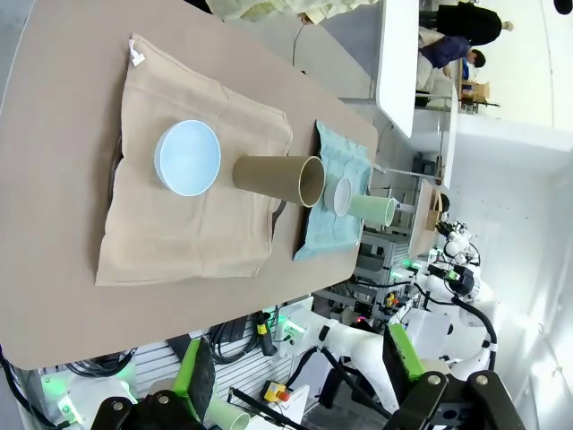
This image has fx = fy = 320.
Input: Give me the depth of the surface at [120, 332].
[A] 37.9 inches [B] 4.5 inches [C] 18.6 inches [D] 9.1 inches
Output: C
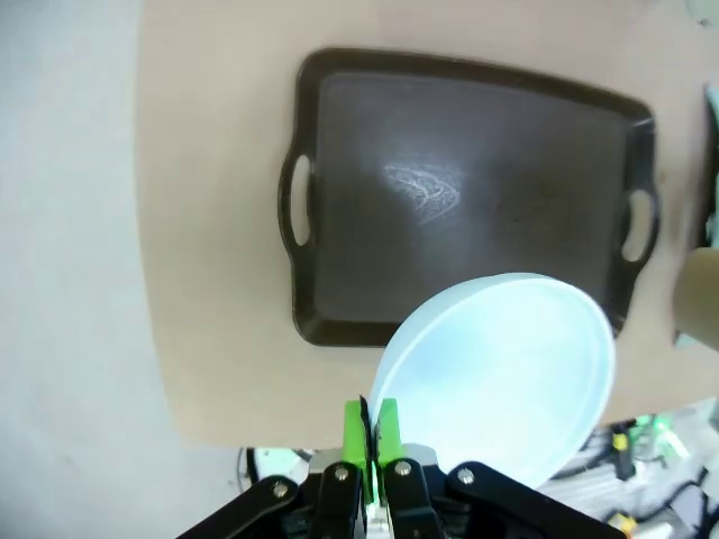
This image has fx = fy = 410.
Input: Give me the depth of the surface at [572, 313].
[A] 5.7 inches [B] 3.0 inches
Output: A
